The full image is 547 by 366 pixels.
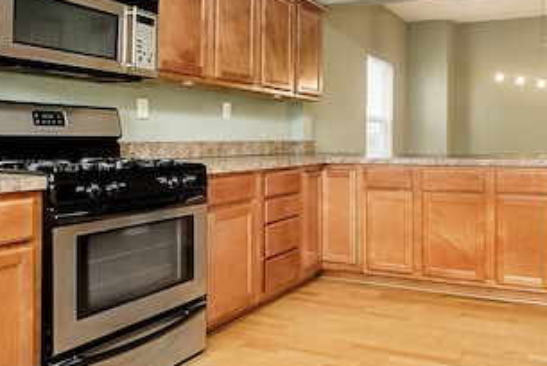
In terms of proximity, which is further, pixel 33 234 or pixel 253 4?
pixel 253 4

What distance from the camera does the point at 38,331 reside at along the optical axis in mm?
1916

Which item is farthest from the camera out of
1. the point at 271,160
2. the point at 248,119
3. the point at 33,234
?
the point at 248,119

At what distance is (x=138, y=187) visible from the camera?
215cm

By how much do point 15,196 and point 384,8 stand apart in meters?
5.07

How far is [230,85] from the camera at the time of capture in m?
3.11

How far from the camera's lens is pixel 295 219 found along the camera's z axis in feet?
10.9

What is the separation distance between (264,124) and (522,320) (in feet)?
7.75

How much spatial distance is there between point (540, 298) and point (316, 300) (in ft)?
4.70

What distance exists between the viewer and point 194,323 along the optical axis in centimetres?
248

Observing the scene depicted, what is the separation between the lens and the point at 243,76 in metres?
3.18

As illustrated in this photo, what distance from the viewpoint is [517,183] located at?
291 centimetres

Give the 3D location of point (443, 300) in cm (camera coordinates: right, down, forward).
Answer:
(113, 77, 312)

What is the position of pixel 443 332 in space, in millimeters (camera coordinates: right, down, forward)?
(933, 808, 2592)

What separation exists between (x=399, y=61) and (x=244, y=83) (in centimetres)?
376

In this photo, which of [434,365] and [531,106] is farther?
[531,106]

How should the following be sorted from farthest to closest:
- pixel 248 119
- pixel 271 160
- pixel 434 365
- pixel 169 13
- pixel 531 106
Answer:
pixel 531 106
pixel 248 119
pixel 271 160
pixel 169 13
pixel 434 365

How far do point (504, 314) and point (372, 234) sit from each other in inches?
41.0

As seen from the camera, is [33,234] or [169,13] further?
[169,13]

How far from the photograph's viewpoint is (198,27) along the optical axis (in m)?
2.84

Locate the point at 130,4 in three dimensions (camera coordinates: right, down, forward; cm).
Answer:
(-67, -87, 244)

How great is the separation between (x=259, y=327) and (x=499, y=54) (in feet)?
18.2

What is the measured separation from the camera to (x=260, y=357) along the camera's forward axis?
8.02 feet
